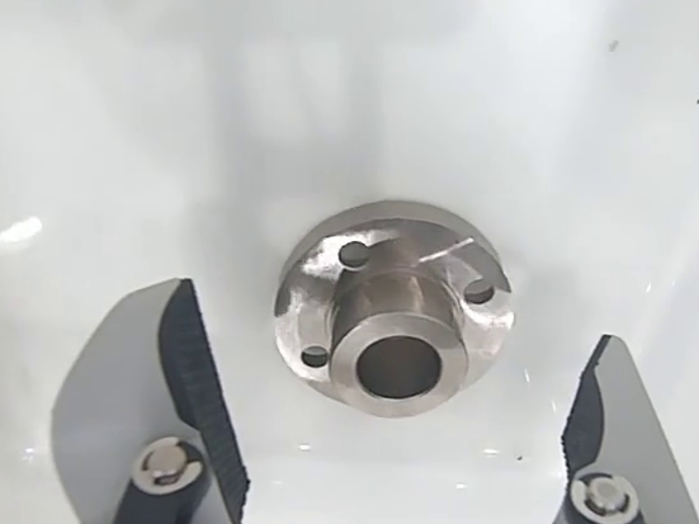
**In the real world, how wide is the steel flange hub? Tell me briefly.**
Somewhere near 53 millimetres.

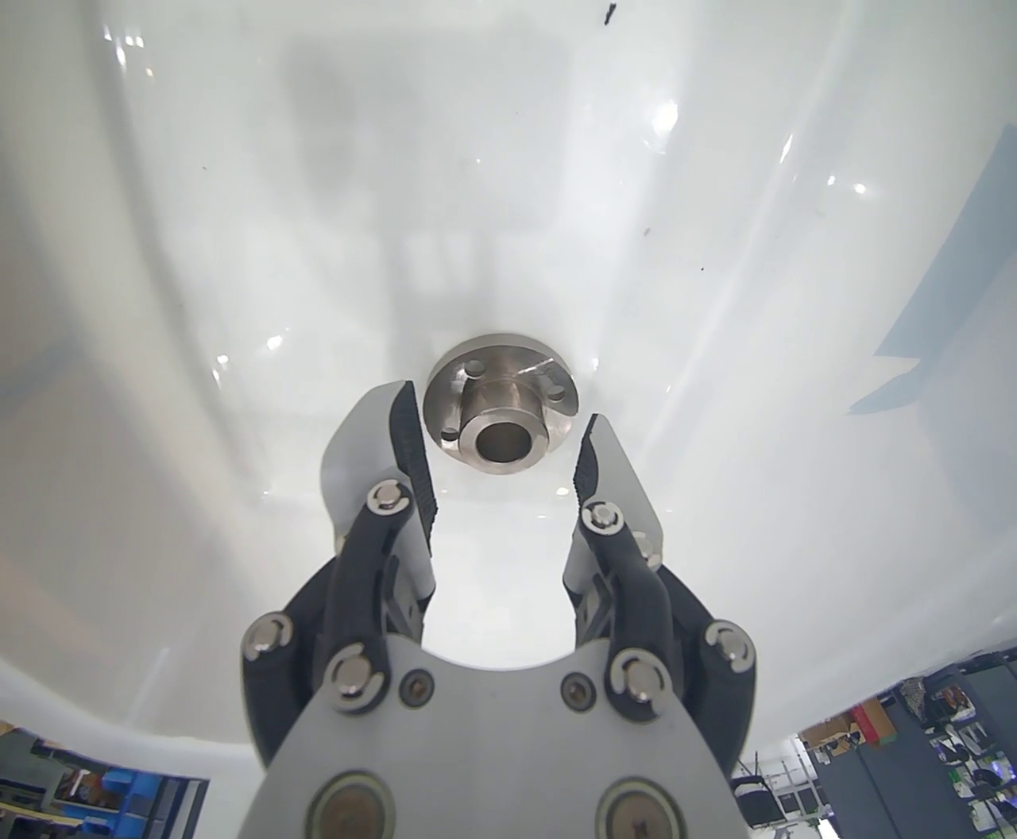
**In the real world, how wide is the flanged hub? Tell me briefly.**
Somewhere near 53 millimetres.

